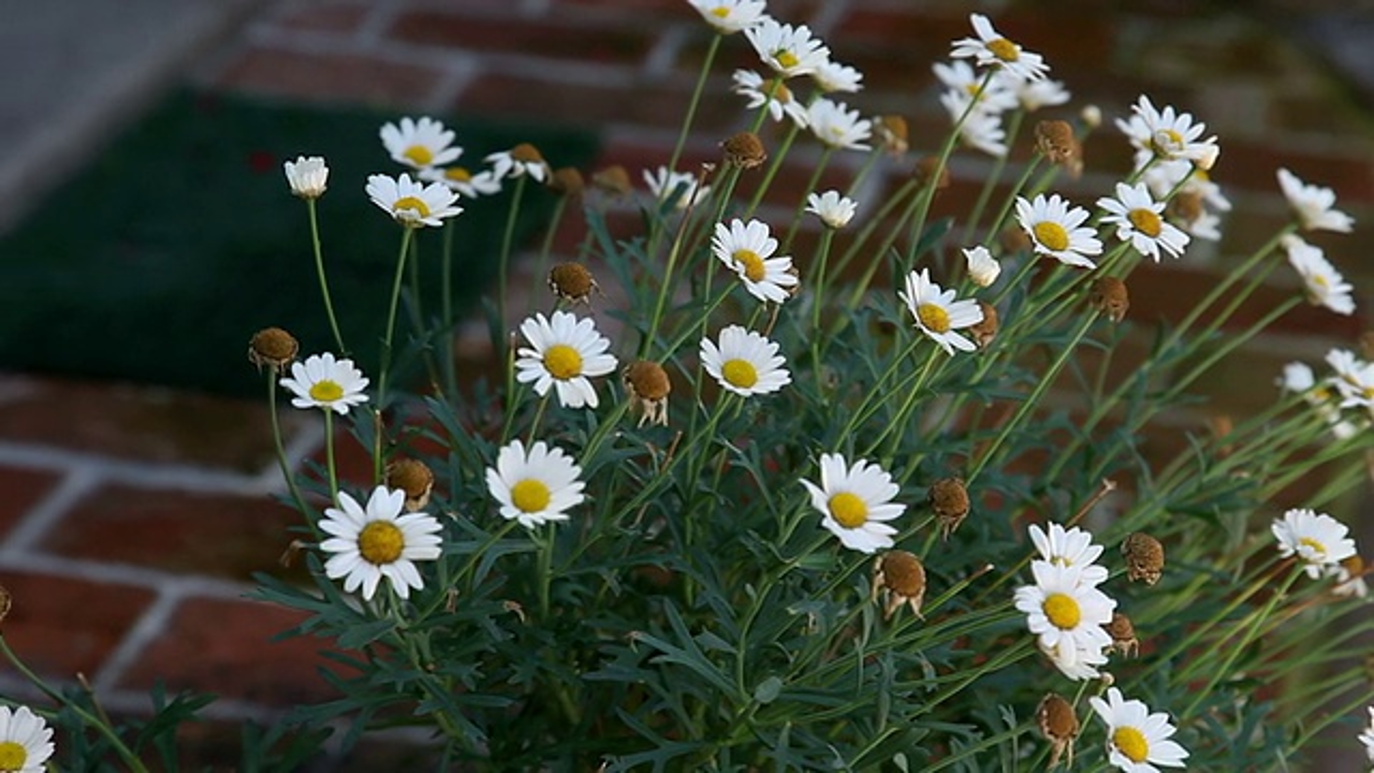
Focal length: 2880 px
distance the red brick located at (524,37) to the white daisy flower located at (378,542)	1.16 m.
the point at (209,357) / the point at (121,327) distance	0.06 m.
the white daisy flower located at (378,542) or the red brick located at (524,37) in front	The white daisy flower.
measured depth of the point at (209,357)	1.64 m.
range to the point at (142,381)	1.63 m.
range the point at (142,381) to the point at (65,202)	0.23 m.
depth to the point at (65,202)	1.81 m.
